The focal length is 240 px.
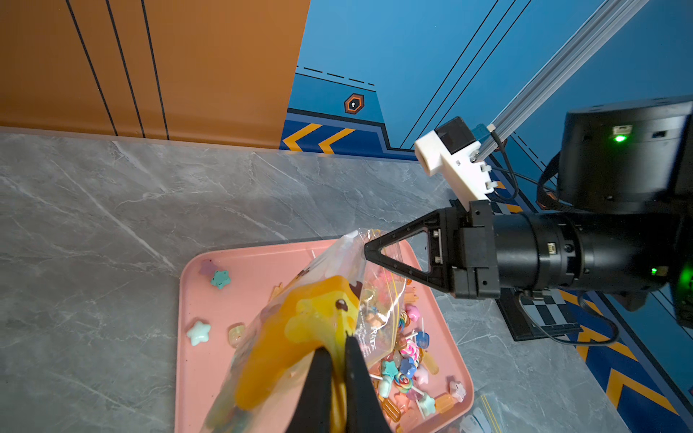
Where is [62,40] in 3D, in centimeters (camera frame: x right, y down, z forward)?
(-34.5, -20.1, 30.2)

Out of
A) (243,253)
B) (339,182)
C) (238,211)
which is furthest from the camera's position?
(339,182)

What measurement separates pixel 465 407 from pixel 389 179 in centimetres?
41.7

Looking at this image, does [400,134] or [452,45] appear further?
[400,134]

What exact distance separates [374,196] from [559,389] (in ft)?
1.54

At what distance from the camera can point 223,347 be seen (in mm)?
285

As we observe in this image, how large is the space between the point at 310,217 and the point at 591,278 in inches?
14.02

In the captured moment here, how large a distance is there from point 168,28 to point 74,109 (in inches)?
7.73

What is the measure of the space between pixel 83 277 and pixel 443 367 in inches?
19.10

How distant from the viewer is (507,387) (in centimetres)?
39.7

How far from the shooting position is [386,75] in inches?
18.56

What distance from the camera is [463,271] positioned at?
0.567ft

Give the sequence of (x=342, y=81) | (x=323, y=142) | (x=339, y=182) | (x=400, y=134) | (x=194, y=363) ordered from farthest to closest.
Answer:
(x=400, y=134)
(x=323, y=142)
(x=339, y=182)
(x=342, y=81)
(x=194, y=363)

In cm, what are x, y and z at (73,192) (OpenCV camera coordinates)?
(-35.1, -2.5, 32.0)

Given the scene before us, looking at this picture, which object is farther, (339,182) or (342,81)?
(339,182)

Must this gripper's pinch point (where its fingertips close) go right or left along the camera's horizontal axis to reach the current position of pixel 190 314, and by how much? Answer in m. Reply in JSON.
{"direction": "left", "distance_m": 0.178}

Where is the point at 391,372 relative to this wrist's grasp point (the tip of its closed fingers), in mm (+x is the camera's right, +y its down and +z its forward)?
(71, 153, 235)

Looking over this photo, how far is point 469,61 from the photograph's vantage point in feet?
1.64

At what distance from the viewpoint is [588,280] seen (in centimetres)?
17.1

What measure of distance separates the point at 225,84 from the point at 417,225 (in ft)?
1.23

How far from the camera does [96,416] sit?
0.737 feet

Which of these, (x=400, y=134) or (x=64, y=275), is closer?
(x=64, y=275)

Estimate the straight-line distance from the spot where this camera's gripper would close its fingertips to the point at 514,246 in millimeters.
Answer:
160

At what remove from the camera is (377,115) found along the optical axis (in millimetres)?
544

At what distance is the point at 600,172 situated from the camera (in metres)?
0.15

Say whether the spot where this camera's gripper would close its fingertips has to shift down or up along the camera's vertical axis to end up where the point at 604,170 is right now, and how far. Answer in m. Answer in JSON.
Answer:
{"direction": "up", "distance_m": 0.075}

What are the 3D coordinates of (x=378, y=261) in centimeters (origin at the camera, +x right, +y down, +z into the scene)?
(3.9, 4.4, 23.7)
